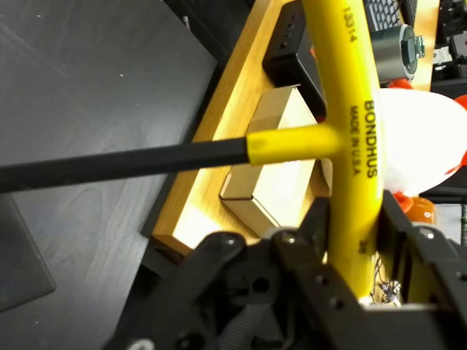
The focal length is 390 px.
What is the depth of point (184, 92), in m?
0.391
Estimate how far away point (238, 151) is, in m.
0.136
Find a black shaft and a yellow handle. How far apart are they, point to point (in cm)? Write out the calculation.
Black shaft: pixel (32, 176), depth ≈ 14.0 cm
Yellow handle: pixel (342, 139), depth ≈ 13.5 cm
Offset across the image ≈ 11.0 cm
Depth offset = 14.0 - 13.5 = 0.5 cm
Distance = sqrt(offset across the image^2 + depth offset^2) = sqrt(11.0^2 + 0.5^2) = 11.0 cm
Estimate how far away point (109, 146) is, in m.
0.317
